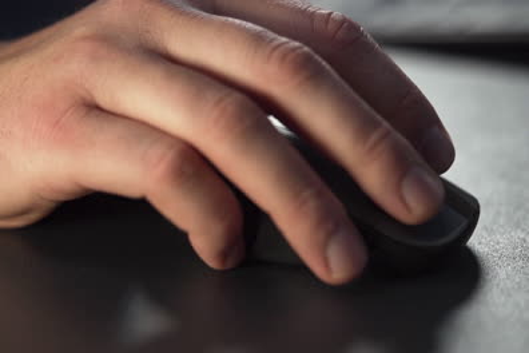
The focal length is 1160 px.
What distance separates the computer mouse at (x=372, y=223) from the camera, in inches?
15.3 in.
